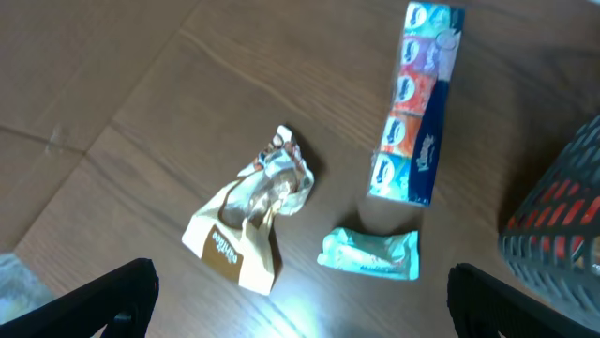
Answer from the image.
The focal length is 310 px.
**Question:** Give the true size of the pale green packet along its longest axis. Report lengths in cm.
**Answer:** 12cm.

**Question:** I'd like to know the width of the pale green packet. Report lengths in cm.
**Answer:** 5cm.

**Question:** So how far away from us is the pale green packet in this picture? Report lengths in cm.
**Answer:** 36cm.

